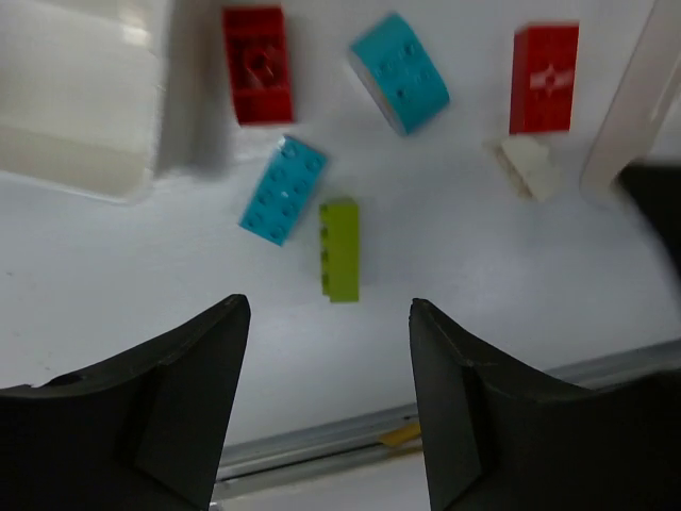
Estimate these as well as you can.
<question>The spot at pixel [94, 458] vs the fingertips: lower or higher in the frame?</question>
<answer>lower</answer>
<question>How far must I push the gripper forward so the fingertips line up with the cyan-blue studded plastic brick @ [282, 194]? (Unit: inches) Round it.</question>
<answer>approx. 5 in</answer>
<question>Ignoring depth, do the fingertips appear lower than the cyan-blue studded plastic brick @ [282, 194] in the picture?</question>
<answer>yes</answer>
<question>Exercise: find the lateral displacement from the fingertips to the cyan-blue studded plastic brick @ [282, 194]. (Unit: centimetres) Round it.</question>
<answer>3 cm to the left</answer>
